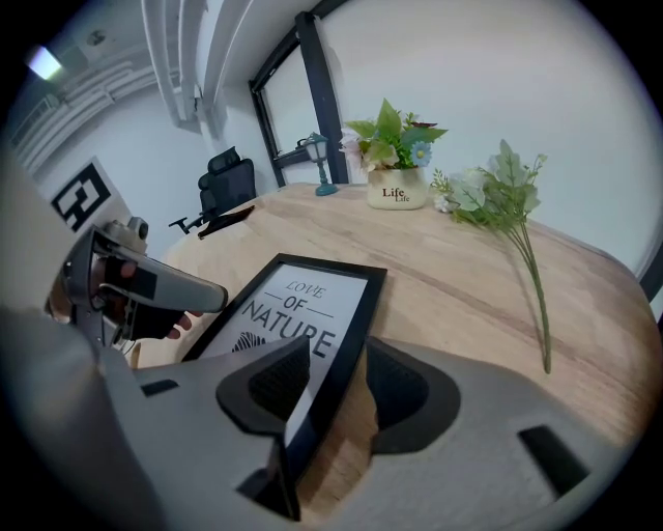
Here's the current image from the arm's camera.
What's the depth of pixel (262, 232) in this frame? About 328 millimetres.
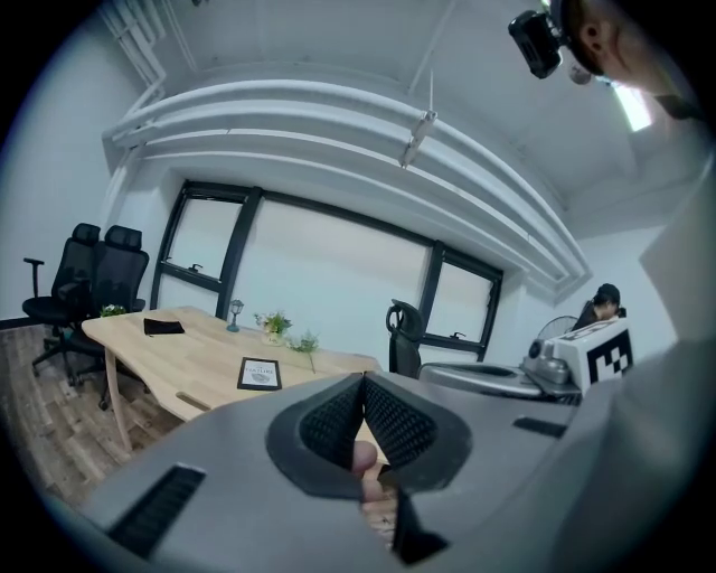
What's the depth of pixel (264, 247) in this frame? About 1254 millimetres.
